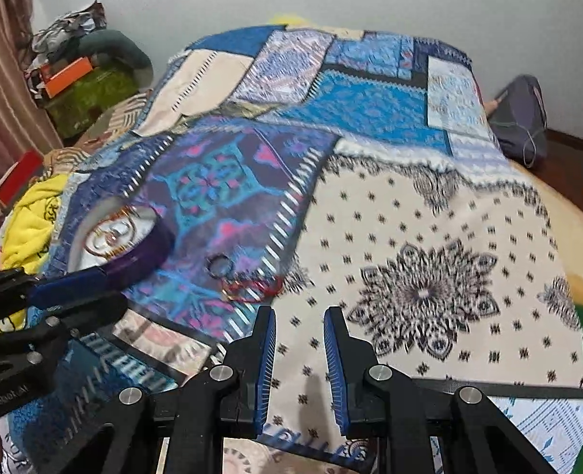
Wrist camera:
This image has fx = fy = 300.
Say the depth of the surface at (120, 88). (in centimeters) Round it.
I'd say 136 centimeters.

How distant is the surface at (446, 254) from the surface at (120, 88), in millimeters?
It comes to 1830 millimeters.

